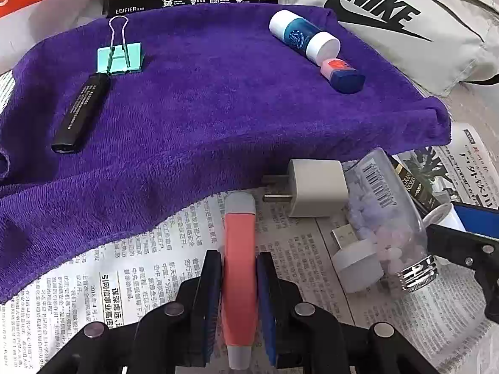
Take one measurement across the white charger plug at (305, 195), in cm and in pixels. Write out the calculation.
True span ≈ 3.1 cm
Edges: (305, 159), (305, 217)
Span in pixels = 217 − 159 = 58 px
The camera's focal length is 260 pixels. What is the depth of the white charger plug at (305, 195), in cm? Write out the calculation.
Distance from the camera = focal length × true span ÷ span in pixels = 260 × 3.1 ÷ 58 = 13.9 cm
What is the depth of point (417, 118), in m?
0.159
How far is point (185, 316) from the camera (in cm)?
7.5
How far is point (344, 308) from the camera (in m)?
0.119
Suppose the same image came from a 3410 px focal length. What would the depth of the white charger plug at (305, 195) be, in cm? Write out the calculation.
Distance from the camera = focal length × true span ÷ span in pixels = 3410 × 3.1 ÷ 58 = 182.3 cm
